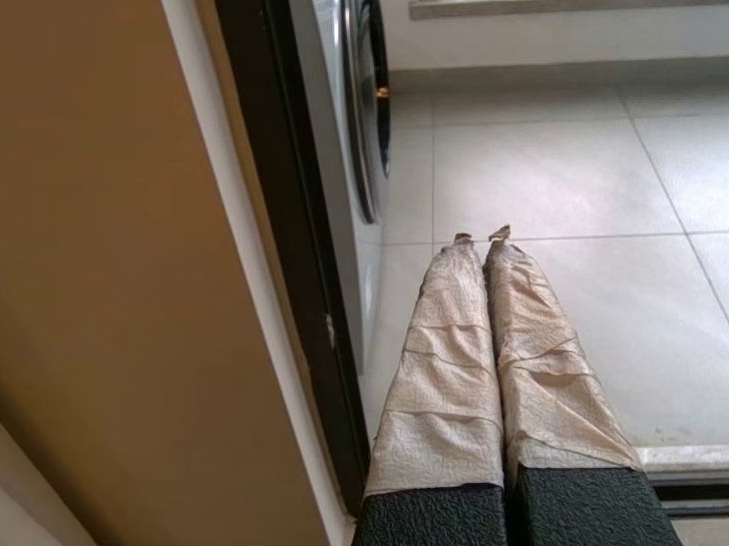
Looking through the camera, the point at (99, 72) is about 0.43 m away.
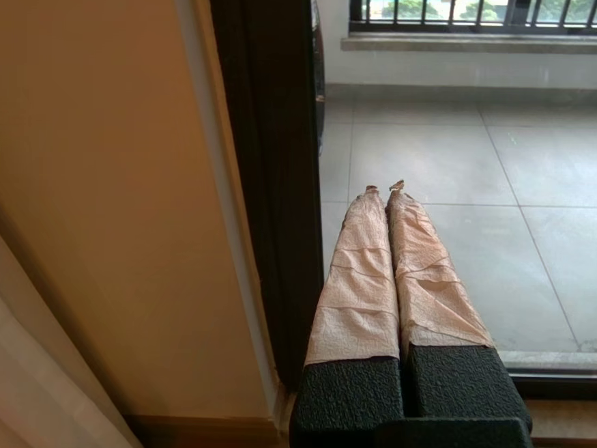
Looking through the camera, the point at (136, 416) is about 0.91 m away.
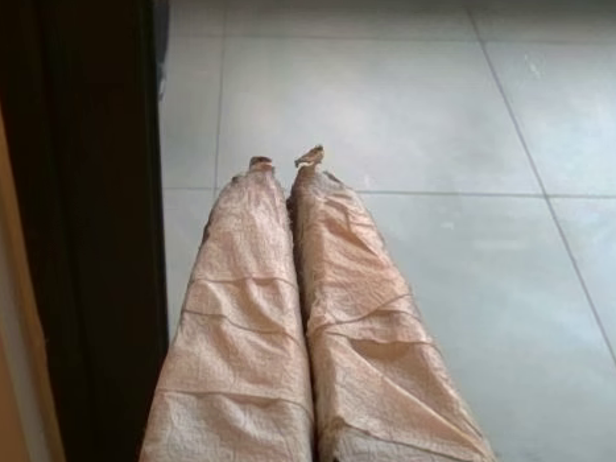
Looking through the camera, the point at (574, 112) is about 1.86 m away.
